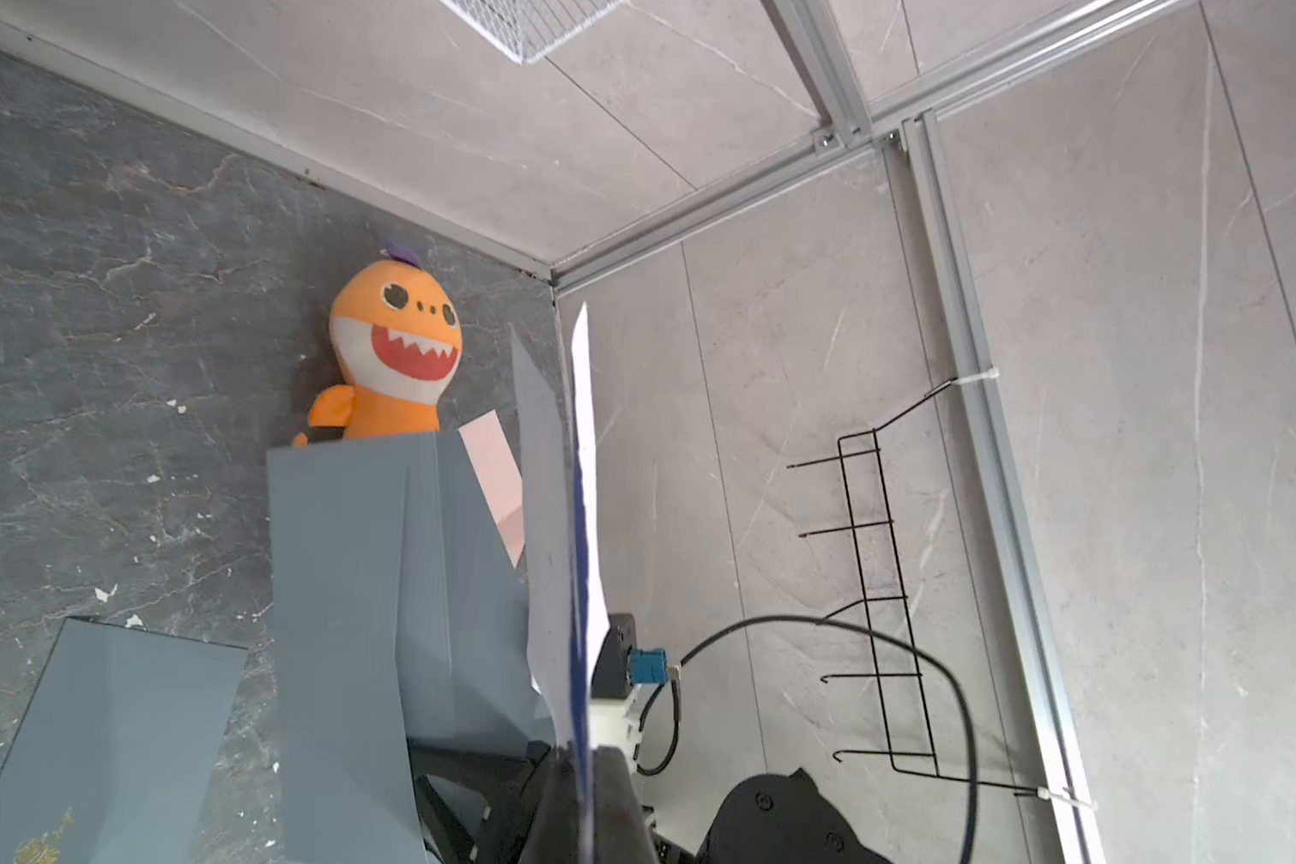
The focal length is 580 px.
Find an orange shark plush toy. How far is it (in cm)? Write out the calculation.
Position in the image: (397, 334)
Edge pixels: (331, 335), (458, 363)
Apparent span = √((458 − 331)² + (363 − 335)²) = 130 px
Physical span ≈ 10.8 cm
Depth = focal length × physical span ÷ apparent span = 580 × 10.8 ÷ 130 = 48.2 cm
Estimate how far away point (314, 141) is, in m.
0.543
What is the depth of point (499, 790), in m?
0.261
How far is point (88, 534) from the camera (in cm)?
36.7
